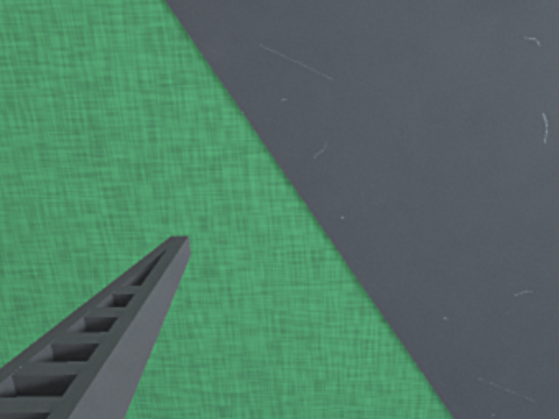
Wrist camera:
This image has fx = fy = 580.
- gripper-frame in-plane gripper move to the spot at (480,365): Right 0.074m, down 0.189m.
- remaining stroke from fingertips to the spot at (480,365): 0.178m.
